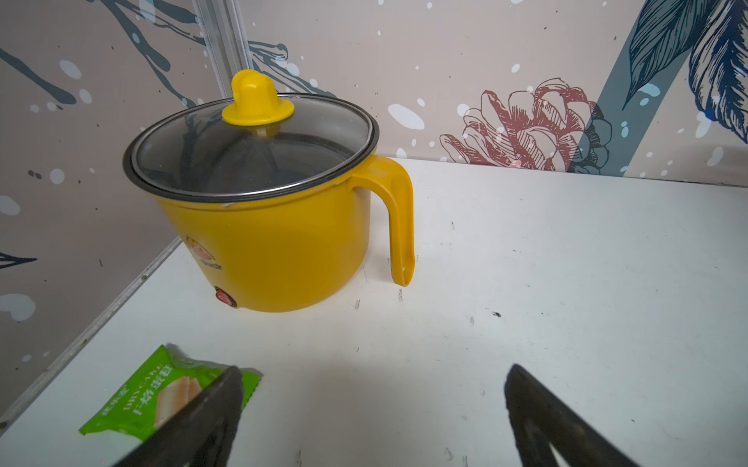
fingers-to-green wafer packet vertical offset, gripper frame	74 millimetres down.
the green wafer packet L/R of the fingertips	Left.
the green wafer packet forward separation from the gripper tips along the gripper's pointing direction	50 millimetres.
